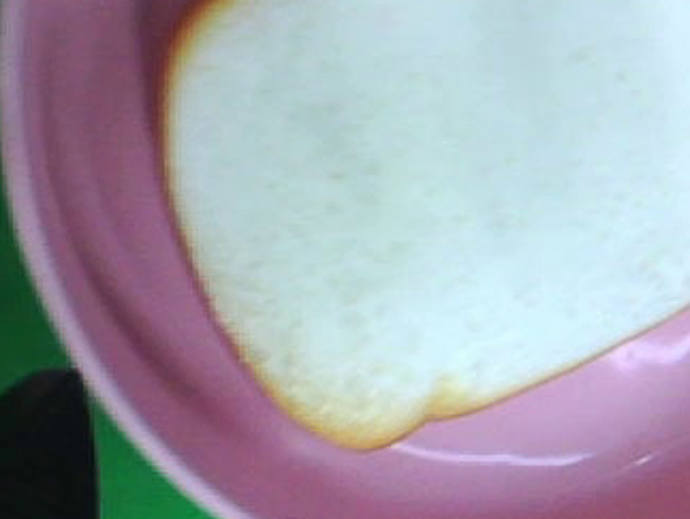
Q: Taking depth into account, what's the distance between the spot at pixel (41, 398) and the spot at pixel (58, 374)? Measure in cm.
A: Approx. 0.7 centimetres
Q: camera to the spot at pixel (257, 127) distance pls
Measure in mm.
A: Approx. 183 millimetres
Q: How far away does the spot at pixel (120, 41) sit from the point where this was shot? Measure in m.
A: Approx. 0.187 metres
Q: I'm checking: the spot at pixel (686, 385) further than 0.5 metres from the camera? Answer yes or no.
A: No
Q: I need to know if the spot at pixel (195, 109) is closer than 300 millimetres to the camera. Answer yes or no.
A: Yes
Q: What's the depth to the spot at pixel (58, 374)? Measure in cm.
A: Approx. 11.8 centimetres
